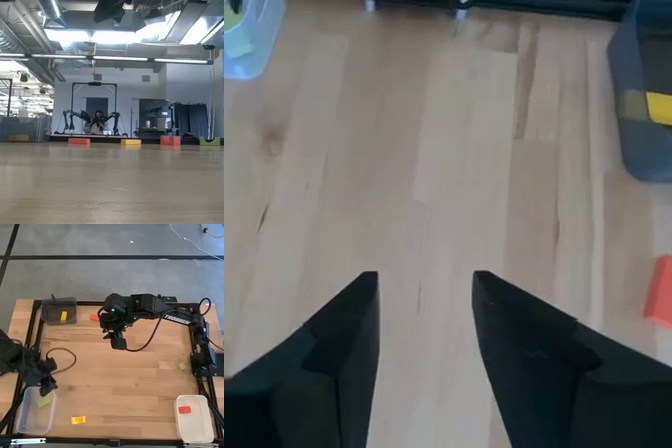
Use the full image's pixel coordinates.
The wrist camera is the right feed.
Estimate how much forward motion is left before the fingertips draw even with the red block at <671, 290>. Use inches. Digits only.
8.6
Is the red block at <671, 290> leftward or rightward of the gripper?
right
